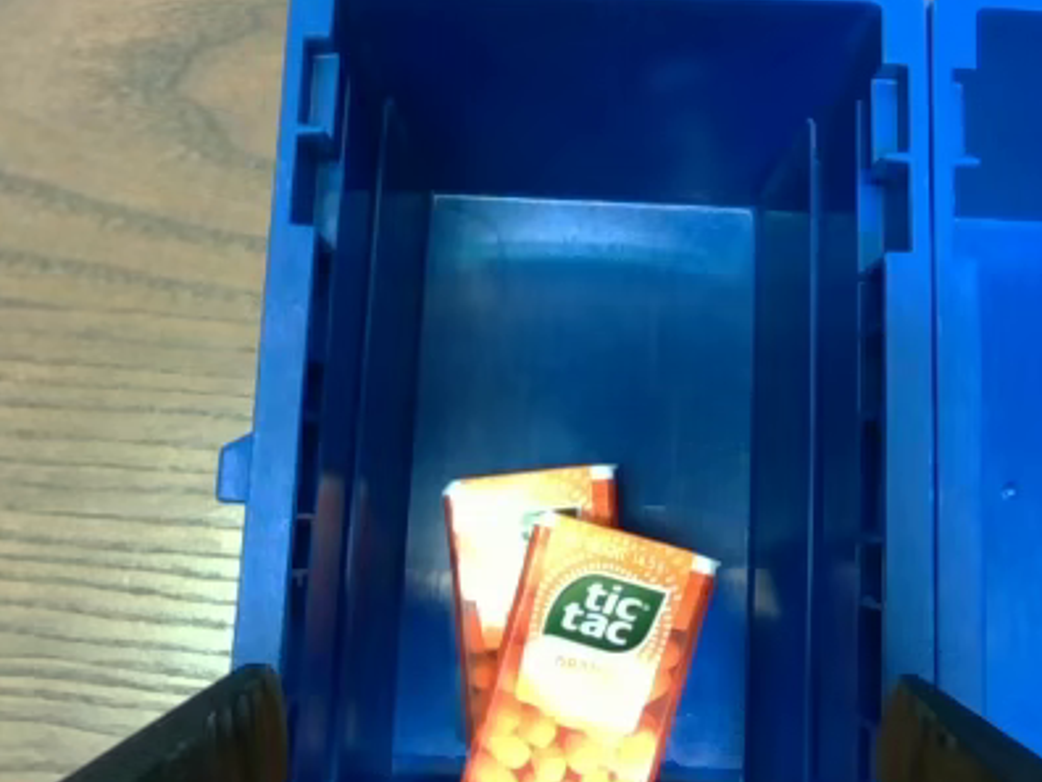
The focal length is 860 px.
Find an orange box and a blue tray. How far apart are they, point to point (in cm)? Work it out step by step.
Orange box: pixel (614, 593), depth ≈ 16.6 cm
Blue tray: pixel (643, 196), depth ≈ 20.1 cm
Offset in the image plane ≈ 8.7 cm
Depth offset = 20.1 − 16.6 = 3.5 cm
Total distance = √(offset in the image plane² + depth offset²) = √(8.7² + 3.5²) = 9.4 cm
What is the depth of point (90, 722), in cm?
19.8
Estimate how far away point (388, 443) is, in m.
0.174
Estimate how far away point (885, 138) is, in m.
0.129
